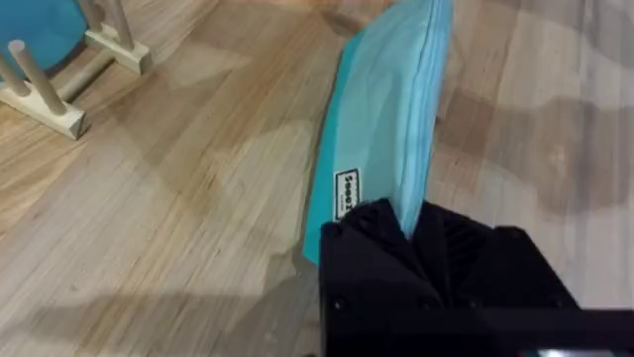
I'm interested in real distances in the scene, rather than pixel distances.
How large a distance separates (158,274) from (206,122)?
113 millimetres

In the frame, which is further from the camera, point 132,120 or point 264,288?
point 132,120

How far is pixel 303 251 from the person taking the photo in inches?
9.56

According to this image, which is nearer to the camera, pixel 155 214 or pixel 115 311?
pixel 115 311

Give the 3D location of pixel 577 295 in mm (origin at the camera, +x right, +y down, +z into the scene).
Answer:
(216, 93, 296)

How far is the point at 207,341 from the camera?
21.5cm

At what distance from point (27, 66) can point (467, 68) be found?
0.359m

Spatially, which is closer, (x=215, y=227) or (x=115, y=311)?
(x=115, y=311)

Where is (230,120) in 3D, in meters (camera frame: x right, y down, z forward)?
(-0.064, -0.047, 0.275)

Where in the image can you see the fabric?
(385, 129)

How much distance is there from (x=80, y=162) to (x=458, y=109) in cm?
31.3

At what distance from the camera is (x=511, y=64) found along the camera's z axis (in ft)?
1.277

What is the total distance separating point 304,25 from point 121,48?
0.157 meters

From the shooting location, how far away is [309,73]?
312 mm

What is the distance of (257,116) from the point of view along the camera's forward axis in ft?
0.926

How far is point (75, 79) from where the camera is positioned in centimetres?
24.5

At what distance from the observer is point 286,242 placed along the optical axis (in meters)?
0.250

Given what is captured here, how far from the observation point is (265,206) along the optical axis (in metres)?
0.256
